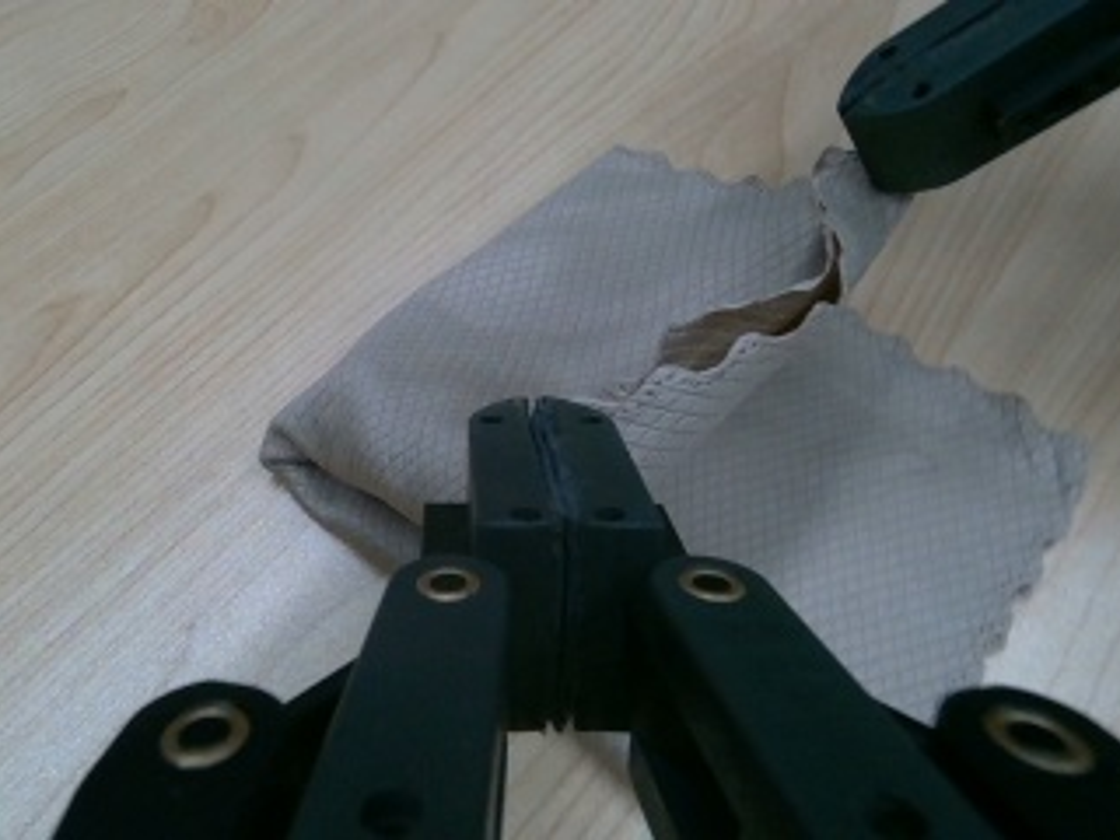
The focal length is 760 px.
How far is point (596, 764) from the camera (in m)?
0.14
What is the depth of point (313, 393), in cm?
17.0
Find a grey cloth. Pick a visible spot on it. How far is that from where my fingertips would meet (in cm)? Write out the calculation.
Where the fingertips would meet: pixel (523, 471), depth ≈ 11.4 cm
Grey cloth: pixel (873, 481), depth ≈ 16.9 cm
Forward = object depth − fingertip depth = 16.9 − 11.4 = 5.5 cm
Right of the fingertips ≈ 8.3 cm
Down from the fingertips ≈ 0.6 cm
Distance = √(forward² + right² + down²) = √(5.5² + 8.3² + 0.6²) = 10.0 cm
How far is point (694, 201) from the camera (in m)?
0.20
